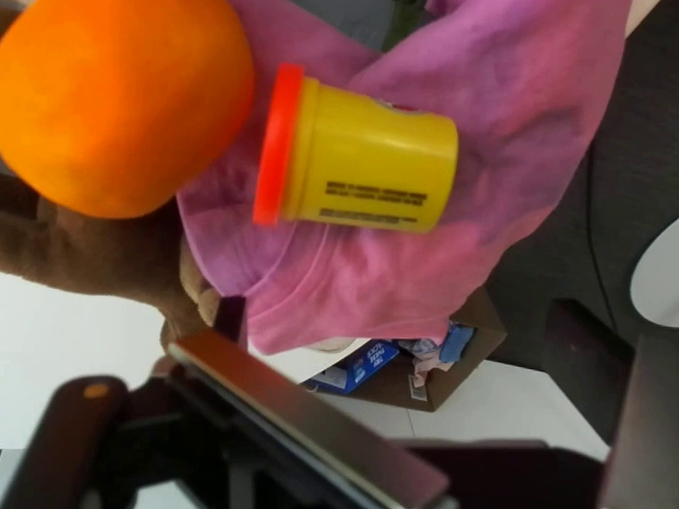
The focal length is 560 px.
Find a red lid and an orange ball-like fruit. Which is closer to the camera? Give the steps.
Red lid: pixel (278, 150), depth ≈ 15.4 cm
Orange ball-like fruit: pixel (119, 91), depth ≈ 12.7 cm
Comparison: 12.7 < 15.4
Closer: orange ball-like fruit
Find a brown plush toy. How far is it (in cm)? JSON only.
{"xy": [108, 254], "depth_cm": 22.6}
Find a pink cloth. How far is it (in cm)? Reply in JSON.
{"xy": [366, 282], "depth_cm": 21.2}
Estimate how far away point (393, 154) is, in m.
0.163
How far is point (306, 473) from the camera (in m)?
0.081
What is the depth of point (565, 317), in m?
0.151
